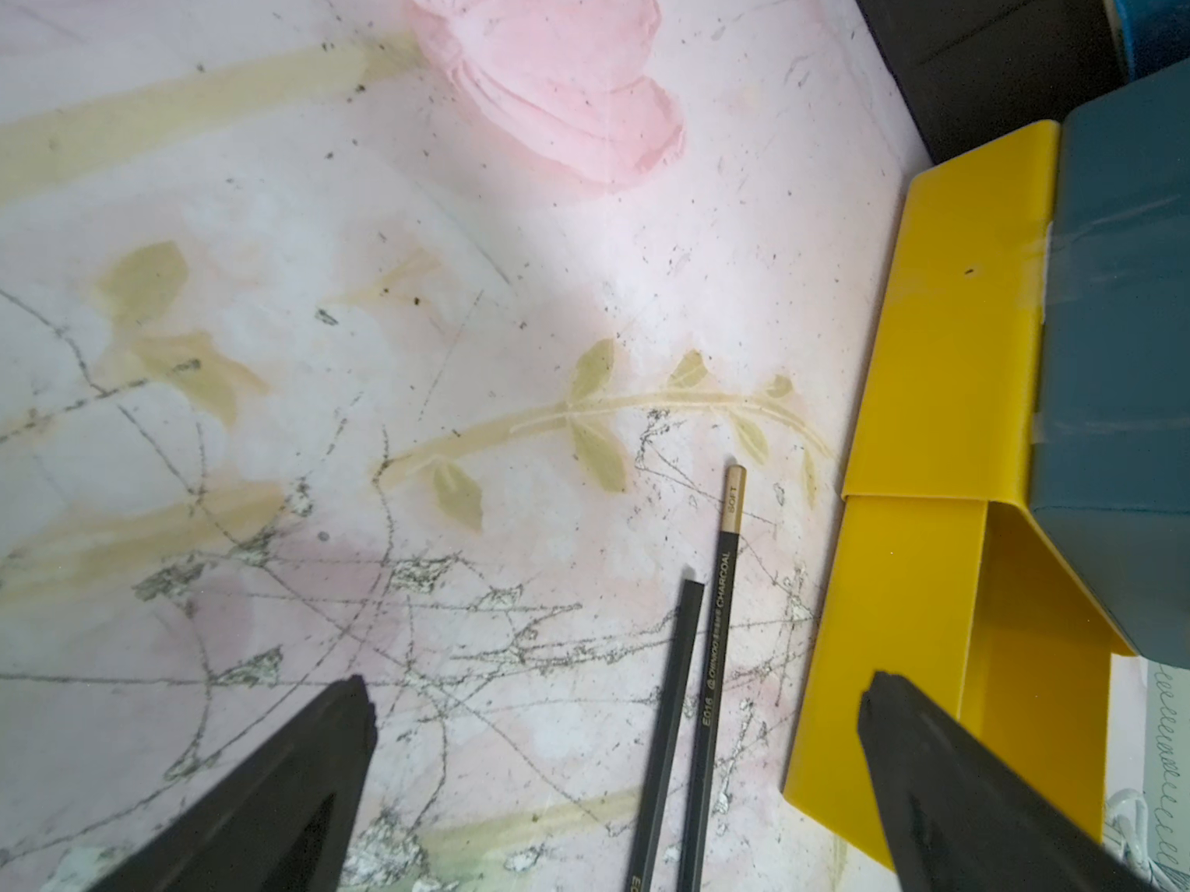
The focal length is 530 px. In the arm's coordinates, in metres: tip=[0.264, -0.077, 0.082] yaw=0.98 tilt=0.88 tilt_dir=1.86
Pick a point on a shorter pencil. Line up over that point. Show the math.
Shorter pencil: pixel (688, 614)
Where the gripper would land: (474, 638)
Error right in the image ~ 0.078 m
Error up in the image ~ -0.002 m
Image right, in the arm's axes = (cos(yaw), sin(yaw)) = (cos(0.98), sin(0.98)) = (0.557, 0.830)
Image up, in the arm's axes = (-sin(yaw), cos(yaw)) = (-0.830, 0.557)
Move = error right * image right + error up * image up = 0.078 * (0.557, 0.830) + (-0.002) * (-0.830, 0.557) = (0.045, 0.064) m
Target = tip + move = (0.264, -0.077) + (0.045, 0.064) = (0.309, -0.013) m
Distance to move = sqrt(0.045**2 + 0.064**2) = 0.078 m
Already lined up (within 0.02 m)? 0.078 >= 0.02, so no
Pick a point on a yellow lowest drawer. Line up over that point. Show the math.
Yellow lowest drawer: pixel (958, 605)
Where the gripper would land: (474, 638)
Error right in the image ~ 0.164 m
Error up in the image ~ 0.000 m
Image right, in the arm's axes = (cos(yaw), sin(yaw)) = (cos(0.98), sin(0.98)) = (0.557, 0.830)
Image up, in the arm's axes = (-sin(yaw), cos(yaw)) = (-0.830, 0.557)
Move = error right * image right + error up * image up = 0.164 * (0.557, 0.830) + 0.000 * (-0.830, 0.557) = (0.091, 0.136) m
Target = tip + move = (0.264, -0.077) + (0.091, 0.136) = (0.355, 0.059) m
Distance to move = sqrt(0.091**2 + 0.136**2) = 0.164 m
Already lined up (within 0.02 m)? 0.164 >= 0.02, so no
